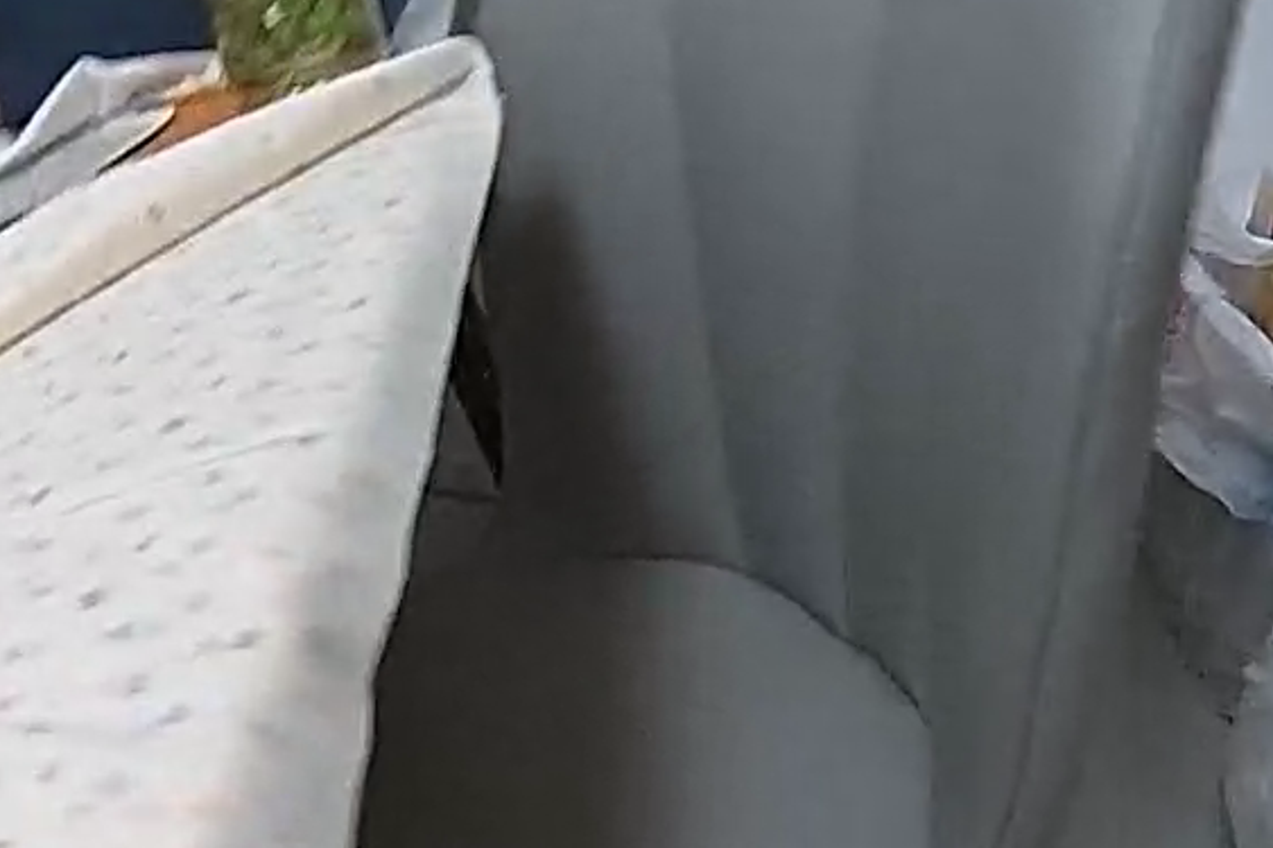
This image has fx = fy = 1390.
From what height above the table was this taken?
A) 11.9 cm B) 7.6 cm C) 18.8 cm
C
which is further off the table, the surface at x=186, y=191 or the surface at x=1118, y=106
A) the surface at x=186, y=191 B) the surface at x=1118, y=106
B
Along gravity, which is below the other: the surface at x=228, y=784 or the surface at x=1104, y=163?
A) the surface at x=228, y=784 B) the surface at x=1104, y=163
A
